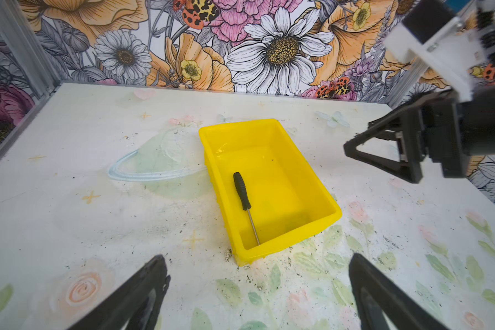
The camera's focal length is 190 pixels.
* **tool tip to the screwdriver at 238,180:** 0.27 m
